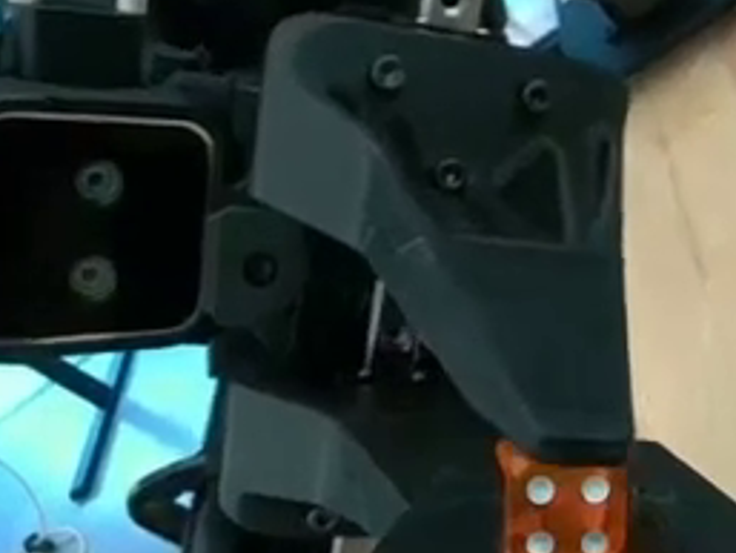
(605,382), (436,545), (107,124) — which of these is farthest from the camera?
(107,124)

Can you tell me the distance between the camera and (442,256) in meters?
0.123

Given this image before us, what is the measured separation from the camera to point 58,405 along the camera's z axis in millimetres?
3088

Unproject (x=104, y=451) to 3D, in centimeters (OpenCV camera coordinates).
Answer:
(-73.9, 49.7, 267.3)

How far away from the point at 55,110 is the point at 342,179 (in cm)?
5.8

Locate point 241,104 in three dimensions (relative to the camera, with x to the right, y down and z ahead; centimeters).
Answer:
(-2.2, -3.1, 17.2)

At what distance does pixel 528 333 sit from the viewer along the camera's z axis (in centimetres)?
11.3

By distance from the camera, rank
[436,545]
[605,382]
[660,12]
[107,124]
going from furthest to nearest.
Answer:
[660,12], [107,124], [605,382], [436,545]

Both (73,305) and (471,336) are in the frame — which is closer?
(471,336)

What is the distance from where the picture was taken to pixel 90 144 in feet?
0.555

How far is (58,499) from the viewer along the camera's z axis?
2666mm

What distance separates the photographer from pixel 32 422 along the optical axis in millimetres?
3147

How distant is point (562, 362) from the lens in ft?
0.361

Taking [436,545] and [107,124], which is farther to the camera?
[107,124]

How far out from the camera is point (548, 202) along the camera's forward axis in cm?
14.1

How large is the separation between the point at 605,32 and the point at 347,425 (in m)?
0.463

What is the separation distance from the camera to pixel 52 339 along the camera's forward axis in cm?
17.6

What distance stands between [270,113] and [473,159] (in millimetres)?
32

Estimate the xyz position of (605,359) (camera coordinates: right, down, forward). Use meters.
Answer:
(0.029, 0.010, 0.111)

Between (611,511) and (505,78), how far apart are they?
73 mm

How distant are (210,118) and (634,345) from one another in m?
0.301

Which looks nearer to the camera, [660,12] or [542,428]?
[542,428]

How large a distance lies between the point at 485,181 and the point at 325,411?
2.09 inches
